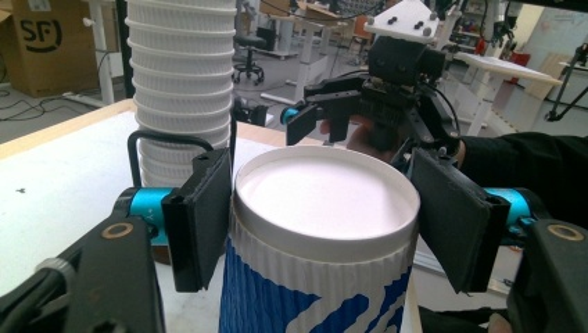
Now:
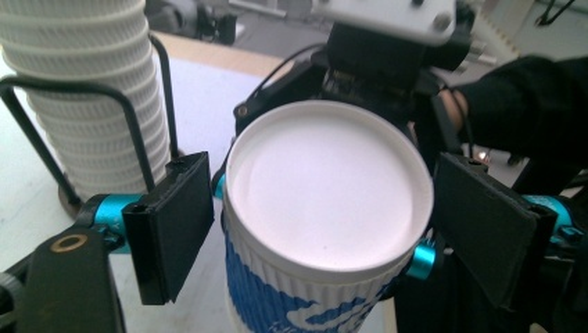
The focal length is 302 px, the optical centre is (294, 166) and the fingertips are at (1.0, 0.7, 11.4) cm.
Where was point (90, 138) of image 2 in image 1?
[178, 178]
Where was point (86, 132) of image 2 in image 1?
[176, 174]
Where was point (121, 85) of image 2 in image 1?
[208, 140]
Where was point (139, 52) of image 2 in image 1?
[224, 119]
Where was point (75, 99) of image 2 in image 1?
[177, 147]
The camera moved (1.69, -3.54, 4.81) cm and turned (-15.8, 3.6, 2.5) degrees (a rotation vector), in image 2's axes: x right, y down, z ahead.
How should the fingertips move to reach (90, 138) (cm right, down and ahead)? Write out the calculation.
In image 1: (178, 178)
Lens distortion: small
Without the rotation = (178, 178) rotated by (15.8, -3.6, -2.5) degrees = (151, 98)
Disparity in x = 151 − 90 = 61 px
Pixels from centre = 151 − 294 = -143 px
Depth = (focal length × move right − pixels from centre × move ahead) ÷ disparity = (302 × 1.69 − (-143) × 4.81) ÷ 61 = (510.38 − (-687.83)) ÷ 61 = 1198.21 ÷ 61 = 19.6 cm
Right of the camera = (x − centre x) × depth ÷ focal length = (90 − 294) × 19.6 ÷ 302 = -13.2 cm
Down from the camera = (y − centre y) × depth ÷ focal length = (138 − 166) × 19.6 ÷ 302 = -1.8 cm
Offset = (right, down, depth) − fingertips = (-13.2, -1.8, 19.6) − (1.0, 0.7, 11.4) = (-14.2, -2.5, 8.2) cm
Between the fingers? no
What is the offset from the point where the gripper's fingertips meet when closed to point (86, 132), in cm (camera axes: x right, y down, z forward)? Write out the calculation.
In image 1: (176, 174)
Lens distortion: small
Without the rotation = (176, 174) rotated by (15.8, -3.6, -2.5) degrees = (148, 94)
Disparity in x = 148 − 86 = 62 px
Pixels from centre = 148 − 294 = -146 px
Depth = (focal length × move right − pixels from centre × move ahead) ÷ disparity = (302 × 1.69 − (-146) × 4.81) ÷ 62 = (510.38 − (-702.26)) ÷ 62 = 1212.64 ÷ 62 = 19.6 cm
Right of the camera = (x − centre x) × depth ÷ focal length = (86 − 294) × 19.6 ÷ 302 = -13.5 cm
Down from the camera = (y − centre y) × depth ÷ focal length = (132 − 166) × 19.6 ÷ 302 = -2.2 cm
Offset = (right, down, depth) − fingertips = (-13.5, -2.2, 19.6) − (1.0, 0.7, 11.4) = (-14.5, -2.9, 8.2) cm
Between the fingers? no
